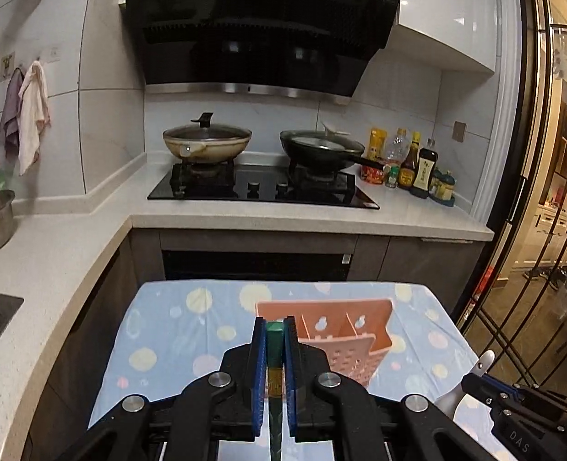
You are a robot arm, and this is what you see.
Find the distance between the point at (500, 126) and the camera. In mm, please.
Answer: approximately 835 millimetres
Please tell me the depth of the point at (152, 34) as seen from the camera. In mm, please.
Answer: approximately 746 millimetres
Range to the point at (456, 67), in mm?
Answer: approximately 992 millimetres
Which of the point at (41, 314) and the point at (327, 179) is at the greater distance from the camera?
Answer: the point at (327, 179)
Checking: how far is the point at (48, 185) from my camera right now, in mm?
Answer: approximately 610 millimetres
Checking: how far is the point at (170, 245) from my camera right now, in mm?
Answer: approximately 768 millimetres
